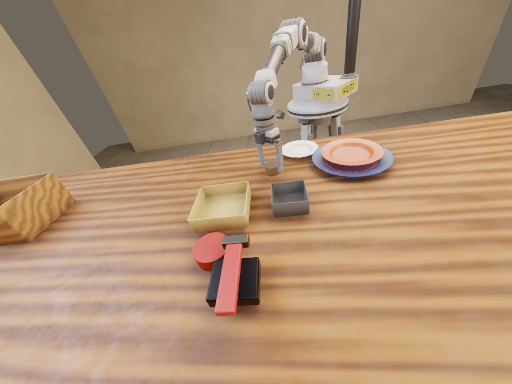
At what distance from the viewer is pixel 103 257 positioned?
1.934 feet

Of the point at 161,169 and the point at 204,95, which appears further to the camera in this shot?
the point at 204,95

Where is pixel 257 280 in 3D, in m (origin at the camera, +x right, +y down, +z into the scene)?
(0.003, 0.169, 0.410)

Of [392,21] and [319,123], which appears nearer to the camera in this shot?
[319,123]

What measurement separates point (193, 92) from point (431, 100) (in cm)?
340.9

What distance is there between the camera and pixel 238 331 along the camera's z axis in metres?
0.385

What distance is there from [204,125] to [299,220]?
3.171m

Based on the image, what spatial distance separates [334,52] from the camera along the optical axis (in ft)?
9.008

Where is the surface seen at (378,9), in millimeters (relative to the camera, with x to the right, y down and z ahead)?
(1421, -2117, 2480)

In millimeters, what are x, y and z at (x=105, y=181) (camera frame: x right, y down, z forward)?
(-682, -48, 969)

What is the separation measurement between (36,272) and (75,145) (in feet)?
8.353

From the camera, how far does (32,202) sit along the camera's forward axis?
0.710 meters

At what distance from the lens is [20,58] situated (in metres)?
2.042

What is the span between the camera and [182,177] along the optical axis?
0.876 m

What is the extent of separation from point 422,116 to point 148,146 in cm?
418.8

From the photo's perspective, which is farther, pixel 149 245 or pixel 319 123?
pixel 319 123

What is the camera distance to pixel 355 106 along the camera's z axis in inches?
123.35

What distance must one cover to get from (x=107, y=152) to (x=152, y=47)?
2.164m

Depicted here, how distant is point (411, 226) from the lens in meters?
0.500

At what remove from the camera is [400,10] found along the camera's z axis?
247.9cm

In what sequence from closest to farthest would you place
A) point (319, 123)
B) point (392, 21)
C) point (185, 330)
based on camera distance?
point (185, 330), point (319, 123), point (392, 21)

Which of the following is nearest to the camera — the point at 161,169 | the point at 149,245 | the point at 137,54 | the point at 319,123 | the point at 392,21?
the point at 149,245

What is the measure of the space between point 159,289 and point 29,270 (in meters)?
0.433
